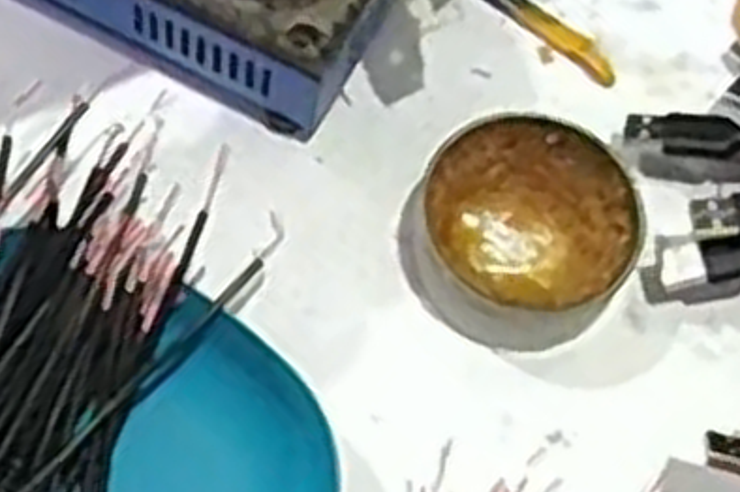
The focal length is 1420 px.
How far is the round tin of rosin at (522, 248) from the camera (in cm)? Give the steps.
Edges: (398, 232), (646, 232)
Physical span ~ 7.3 cm
Span in pixels = 646 - 398 = 248 px
Distance from the camera = focal length * physical span / span in pixels = 1420 * 7.3 / 248 = 41.8 cm
